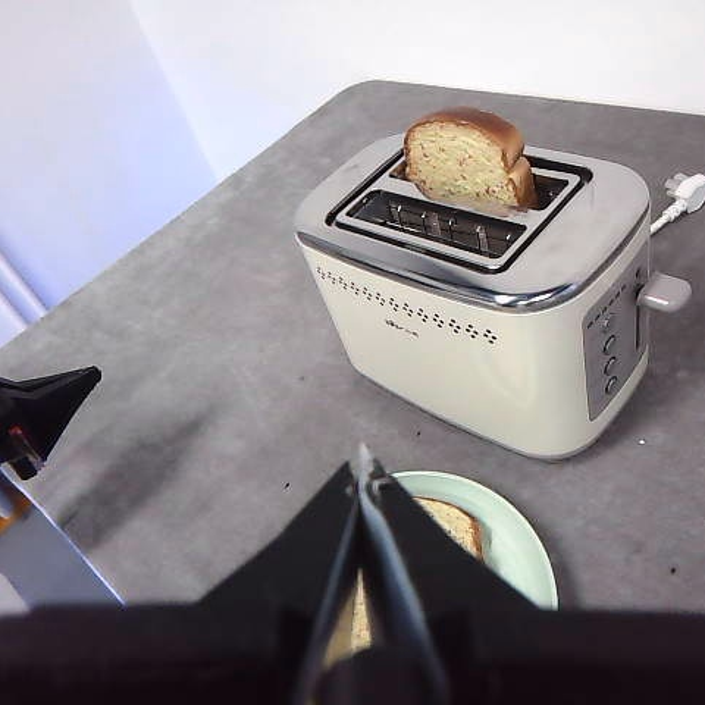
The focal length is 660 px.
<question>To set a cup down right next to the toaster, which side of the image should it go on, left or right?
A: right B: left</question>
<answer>A</answer>
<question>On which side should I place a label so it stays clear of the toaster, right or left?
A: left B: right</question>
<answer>A</answer>
